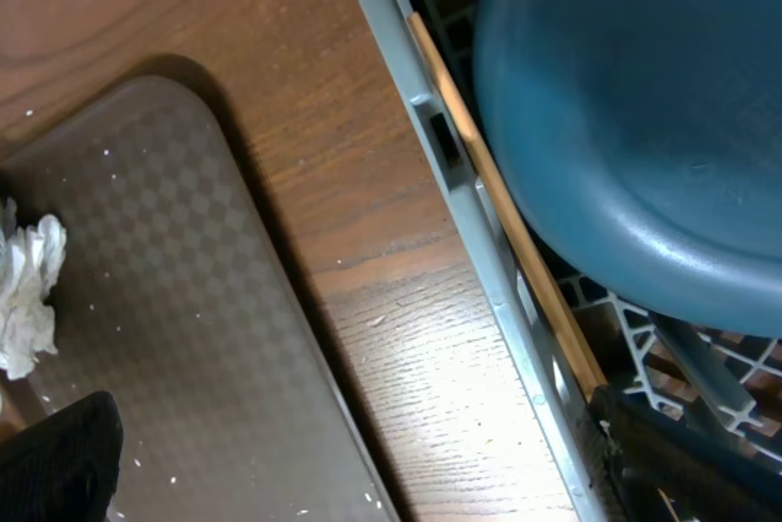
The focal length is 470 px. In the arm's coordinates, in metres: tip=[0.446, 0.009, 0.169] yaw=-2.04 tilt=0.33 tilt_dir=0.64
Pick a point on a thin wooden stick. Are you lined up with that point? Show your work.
Thin wooden stick: at (577, 348)
Spot straight below the gripper: (441, 236)
Offset right in the image ≈ 0.064 m
Offset up in the image ≈ -0.028 m
Image right, in the arm's axes = (cos(yaw), sin(yaw)) = (cos(-2.04), sin(-2.04)) = (-0.452, -0.892)
Image up, in the arm's axes = (-sin(yaw), cos(yaw)) = (0.892, -0.452)
Move = offset right × image right + offset up × image up = 0.064 × (-0.452, -0.892) + (-0.028) × (0.892, -0.452) = (-0.054, -0.044) m
New position = tip + move = (0.446, 0.009) + (-0.054, -0.044) = (0.392, -0.035) m
Length of the move = √((-0.054)² + (-0.044)²) = 0.070 m
Lined up (within 0.02 m)? 0.070 ≥ 0.02, so no
